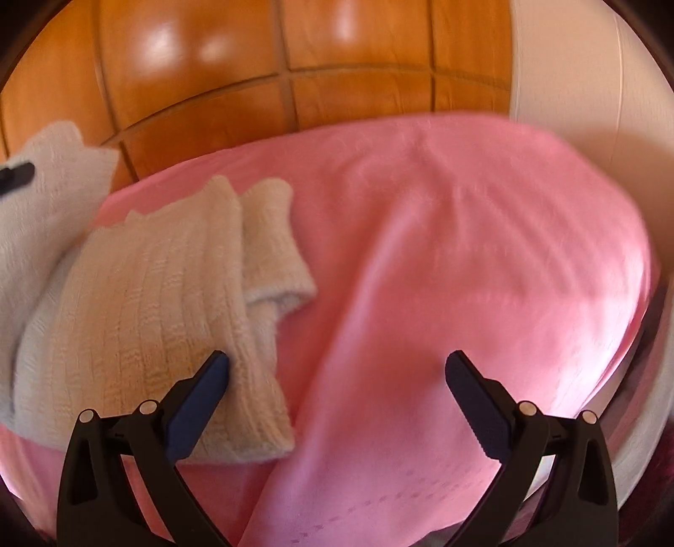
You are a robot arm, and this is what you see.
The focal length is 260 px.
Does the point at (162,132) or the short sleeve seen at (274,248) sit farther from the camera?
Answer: The point at (162,132).
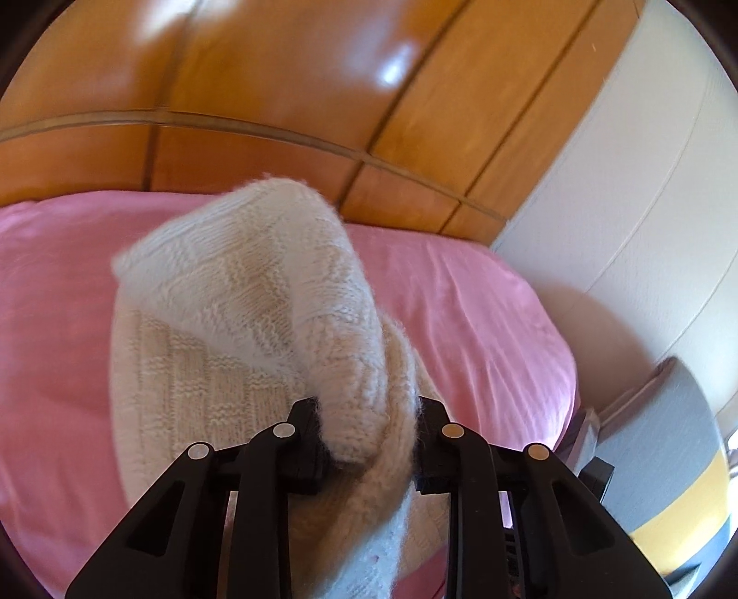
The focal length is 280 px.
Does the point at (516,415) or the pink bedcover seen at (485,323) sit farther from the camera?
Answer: The pink bedcover seen at (485,323).
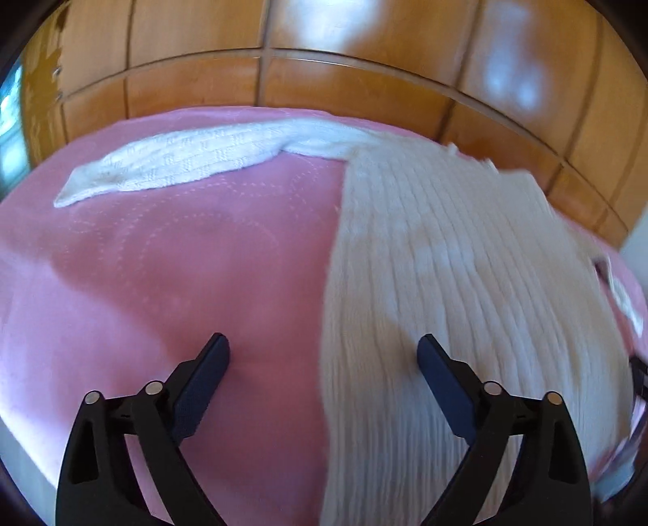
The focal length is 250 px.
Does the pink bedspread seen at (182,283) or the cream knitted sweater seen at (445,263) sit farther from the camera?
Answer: The cream knitted sweater.
